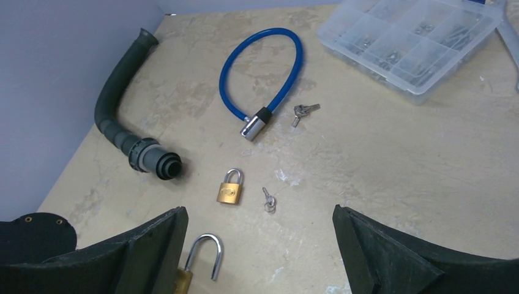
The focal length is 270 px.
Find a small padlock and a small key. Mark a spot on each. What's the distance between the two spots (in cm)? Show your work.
Small padlock: at (229, 192), depth ≈ 41.5 cm
Small key: at (302, 109), depth ≈ 42.4 cm
Gap across the image ≈ 17.3 cm
Depth gap = 42.4 - 41.5 = 0.9 cm
Total distance = sqrt(gap across the image^2 + depth gap^2) = sqrt(17.3^2 + 0.9^2) = 17.3 cm
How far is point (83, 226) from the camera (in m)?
0.57
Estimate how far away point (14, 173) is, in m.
0.65
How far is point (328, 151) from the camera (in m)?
0.38
